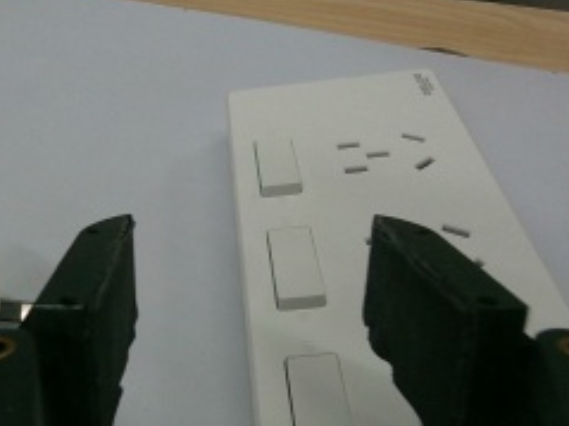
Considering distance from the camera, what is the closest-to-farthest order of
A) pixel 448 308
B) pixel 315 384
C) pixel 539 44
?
pixel 448 308, pixel 315 384, pixel 539 44

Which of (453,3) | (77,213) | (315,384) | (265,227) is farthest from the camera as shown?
(453,3)

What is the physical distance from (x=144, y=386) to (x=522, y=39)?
0.937 feet

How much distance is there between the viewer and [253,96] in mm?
215

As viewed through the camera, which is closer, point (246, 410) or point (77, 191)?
point (246, 410)

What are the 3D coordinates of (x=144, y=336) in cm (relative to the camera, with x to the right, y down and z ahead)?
(-4.7, 4.1, 16.8)

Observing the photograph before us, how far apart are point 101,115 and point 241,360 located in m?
0.151

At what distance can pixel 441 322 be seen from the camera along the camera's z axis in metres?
0.078

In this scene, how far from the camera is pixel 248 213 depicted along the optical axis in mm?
172

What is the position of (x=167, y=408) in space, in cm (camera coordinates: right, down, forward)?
(-3.5, 5.9, 15.2)

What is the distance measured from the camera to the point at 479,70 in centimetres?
26.3

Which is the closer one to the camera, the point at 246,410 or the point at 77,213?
the point at 246,410

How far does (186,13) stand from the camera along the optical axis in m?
0.312

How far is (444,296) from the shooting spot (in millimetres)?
77

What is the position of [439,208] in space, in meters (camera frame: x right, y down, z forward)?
(0.048, -0.001, 0.172)

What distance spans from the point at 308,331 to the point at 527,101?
166 millimetres

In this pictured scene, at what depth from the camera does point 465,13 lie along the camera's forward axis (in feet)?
1.119

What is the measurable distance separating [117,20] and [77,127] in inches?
4.13

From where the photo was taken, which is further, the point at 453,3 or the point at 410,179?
the point at 453,3

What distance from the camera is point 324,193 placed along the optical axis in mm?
177

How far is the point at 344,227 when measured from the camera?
16.7 centimetres

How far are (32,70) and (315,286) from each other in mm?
225

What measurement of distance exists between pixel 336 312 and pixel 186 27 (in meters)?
0.220
